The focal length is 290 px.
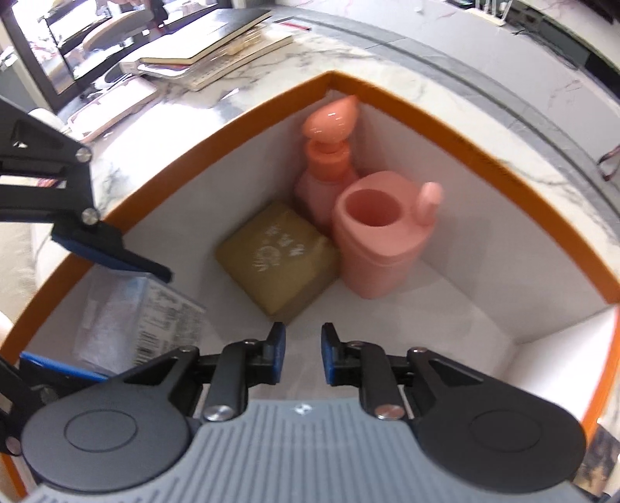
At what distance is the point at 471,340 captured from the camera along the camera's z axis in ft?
0.586

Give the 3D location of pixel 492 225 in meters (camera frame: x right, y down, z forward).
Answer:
(0.100, -0.019, 0.132)

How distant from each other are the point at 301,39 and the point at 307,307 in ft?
1.524

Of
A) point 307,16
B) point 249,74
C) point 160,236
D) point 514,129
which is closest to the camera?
point 160,236

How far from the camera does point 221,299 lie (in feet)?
0.668

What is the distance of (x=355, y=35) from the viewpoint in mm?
1206

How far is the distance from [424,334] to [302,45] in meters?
0.463

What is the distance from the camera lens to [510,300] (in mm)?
153

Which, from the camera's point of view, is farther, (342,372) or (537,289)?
(537,289)

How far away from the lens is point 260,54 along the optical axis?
0.372 metres

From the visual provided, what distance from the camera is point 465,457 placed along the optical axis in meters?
0.036

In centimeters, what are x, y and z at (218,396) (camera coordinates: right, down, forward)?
(-2.1, 3.2, 6.1)

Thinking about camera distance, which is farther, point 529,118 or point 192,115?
point 529,118

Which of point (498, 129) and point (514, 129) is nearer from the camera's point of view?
point (498, 129)

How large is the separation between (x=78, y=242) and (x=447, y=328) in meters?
0.218

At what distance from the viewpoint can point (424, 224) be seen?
5.69 inches

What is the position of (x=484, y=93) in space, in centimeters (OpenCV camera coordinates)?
(78.4, -73.3, 93.7)

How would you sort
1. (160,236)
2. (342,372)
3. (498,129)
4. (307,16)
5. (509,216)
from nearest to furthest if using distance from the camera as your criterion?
(342,372), (509,216), (160,236), (498,129), (307,16)

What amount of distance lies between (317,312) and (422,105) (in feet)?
0.927

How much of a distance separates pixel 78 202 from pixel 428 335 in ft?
0.697

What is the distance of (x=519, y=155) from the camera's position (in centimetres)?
25.9

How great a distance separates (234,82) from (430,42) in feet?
4.607

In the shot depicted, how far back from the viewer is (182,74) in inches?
12.66
